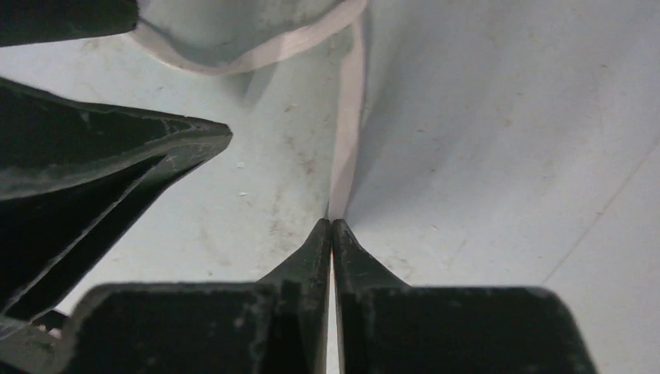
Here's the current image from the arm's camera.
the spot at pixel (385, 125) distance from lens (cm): 14
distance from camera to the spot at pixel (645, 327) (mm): 152
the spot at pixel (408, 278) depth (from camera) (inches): 6
